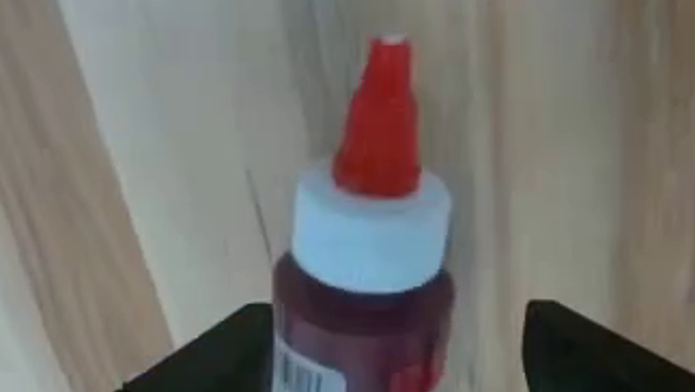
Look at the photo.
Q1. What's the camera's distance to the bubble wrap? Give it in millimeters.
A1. This photo doesn't show any bubble wrap.

Q2. Work out how far pixel (74, 205) is from the camera's viewpoint. Give it in millimeters.
A2. ~156 millimetres.

Q3. Where in the image do you see a red food coloring bottle, and how far from the camera (in millimeters)?
A3. (362, 386), 110 millimetres

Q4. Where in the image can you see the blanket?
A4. I don't see the blanket anywhere in the frame.

Q5. Give the 3D distance separating pixel (534, 95) and pixel (551, 347). Give it in millimeters.
A5. ~56 millimetres.

